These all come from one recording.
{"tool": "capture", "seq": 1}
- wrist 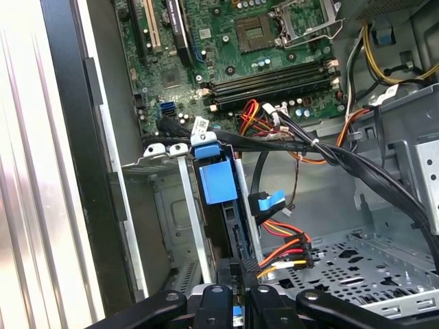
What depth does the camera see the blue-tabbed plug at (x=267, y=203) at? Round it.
~16 centimetres

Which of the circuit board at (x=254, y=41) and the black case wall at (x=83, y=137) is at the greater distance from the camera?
the circuit board

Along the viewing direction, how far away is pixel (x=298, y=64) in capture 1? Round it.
~32 centimetres

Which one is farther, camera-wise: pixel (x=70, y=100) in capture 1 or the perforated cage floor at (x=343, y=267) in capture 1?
the perforated cage floor at (x=343, y=267) in capture 1

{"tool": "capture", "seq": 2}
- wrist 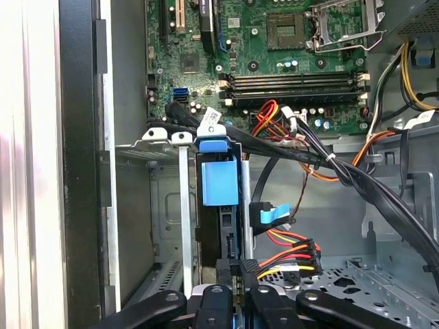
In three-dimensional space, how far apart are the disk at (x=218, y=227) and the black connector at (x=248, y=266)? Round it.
~3 centimetres

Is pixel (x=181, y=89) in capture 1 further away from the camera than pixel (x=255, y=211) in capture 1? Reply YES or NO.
YES

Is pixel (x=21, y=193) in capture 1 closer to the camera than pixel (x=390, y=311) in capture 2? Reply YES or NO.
NO

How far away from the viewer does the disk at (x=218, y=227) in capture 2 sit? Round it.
~17 centimetres

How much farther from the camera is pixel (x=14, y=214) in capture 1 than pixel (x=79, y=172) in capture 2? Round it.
20 centimetres

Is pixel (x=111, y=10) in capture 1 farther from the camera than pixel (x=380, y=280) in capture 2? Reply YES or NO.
YES

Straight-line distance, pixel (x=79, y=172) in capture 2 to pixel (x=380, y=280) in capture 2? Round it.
~28 centimetres

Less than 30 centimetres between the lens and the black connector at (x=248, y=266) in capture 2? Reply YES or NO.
YES

